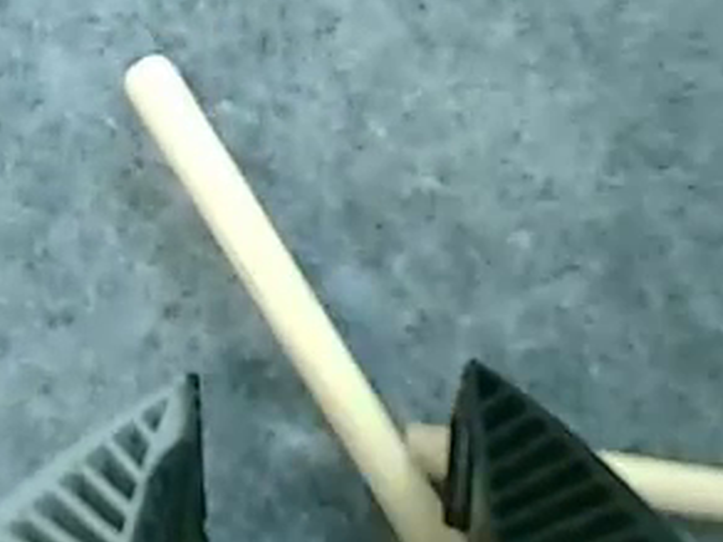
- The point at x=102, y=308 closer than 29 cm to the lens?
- yep
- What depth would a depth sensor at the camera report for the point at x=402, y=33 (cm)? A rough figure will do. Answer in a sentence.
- Relative to the camera, the point at x=402, y=33 sits at a depth of 13 cm.
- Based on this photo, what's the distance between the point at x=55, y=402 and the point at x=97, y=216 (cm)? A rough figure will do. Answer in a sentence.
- The estimated distance from the point at x=97, y=216 to the point at x=55, y=402 is 2 cm.
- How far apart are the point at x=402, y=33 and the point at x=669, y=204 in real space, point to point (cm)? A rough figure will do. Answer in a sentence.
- From the point at x=402, y=33 to the point at x=669, y=204 it is 4 cm.
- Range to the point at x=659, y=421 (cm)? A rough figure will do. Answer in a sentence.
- Measured from the camera, the point at x=659, y=421 is 14 cm away.
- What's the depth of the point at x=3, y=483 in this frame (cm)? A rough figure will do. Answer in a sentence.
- The range from the camera to the point at x=3, y=483 is 13 cm.
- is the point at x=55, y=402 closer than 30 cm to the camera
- yep
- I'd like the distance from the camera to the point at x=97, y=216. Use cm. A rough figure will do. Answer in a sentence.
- The point at x=97, y=216 appears at a camera distance of 13 cm.
